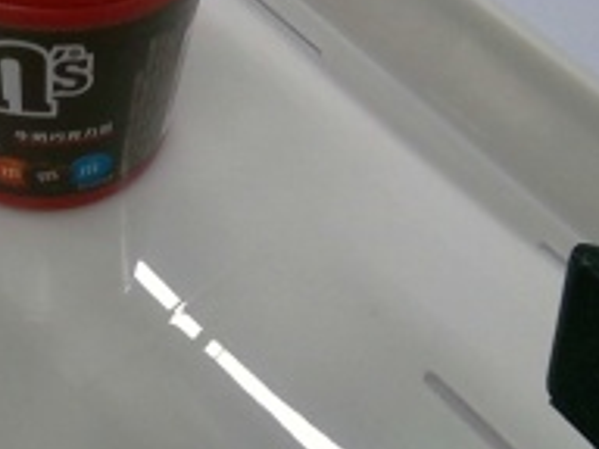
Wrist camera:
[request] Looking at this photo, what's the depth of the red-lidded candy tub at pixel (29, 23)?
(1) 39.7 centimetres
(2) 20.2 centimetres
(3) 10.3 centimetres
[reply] (3) 10.3 centimetres
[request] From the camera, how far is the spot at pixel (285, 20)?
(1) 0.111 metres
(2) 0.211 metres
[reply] (2) 0.211 metres
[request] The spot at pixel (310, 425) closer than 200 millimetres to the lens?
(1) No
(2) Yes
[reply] (2) Yes
